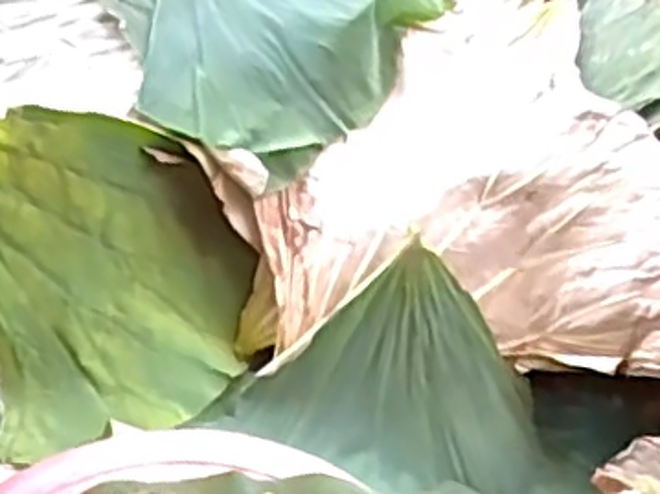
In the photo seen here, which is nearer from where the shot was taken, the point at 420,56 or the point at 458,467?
the point at 458,467

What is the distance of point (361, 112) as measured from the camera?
876mm

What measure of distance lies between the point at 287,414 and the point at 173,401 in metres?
0.091

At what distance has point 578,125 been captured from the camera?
2.733 ft

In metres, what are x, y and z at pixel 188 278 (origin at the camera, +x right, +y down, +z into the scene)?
(-0.118, 0.026, 0.848)

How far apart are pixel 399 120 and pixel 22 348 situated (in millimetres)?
361

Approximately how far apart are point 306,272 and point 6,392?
257 mm

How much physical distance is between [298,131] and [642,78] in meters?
0.292

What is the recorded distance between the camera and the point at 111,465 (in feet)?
2.049

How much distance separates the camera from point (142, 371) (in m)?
0.813

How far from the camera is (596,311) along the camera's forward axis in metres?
0.801

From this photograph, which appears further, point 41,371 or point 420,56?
point 420,56

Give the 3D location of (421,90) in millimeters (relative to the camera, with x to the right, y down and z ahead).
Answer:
(77, -131, 875)

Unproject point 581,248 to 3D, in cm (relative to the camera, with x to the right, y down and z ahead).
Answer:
(19.7, 0.2, 81.0)

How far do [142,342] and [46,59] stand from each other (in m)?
0.262

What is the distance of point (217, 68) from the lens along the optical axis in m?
0.865

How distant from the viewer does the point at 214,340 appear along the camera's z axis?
837 millimetres

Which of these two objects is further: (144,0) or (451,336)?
(144,0)

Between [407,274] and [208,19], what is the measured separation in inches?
11.16

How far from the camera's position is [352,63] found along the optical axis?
87.6 centimetres

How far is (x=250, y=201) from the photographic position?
0.842m
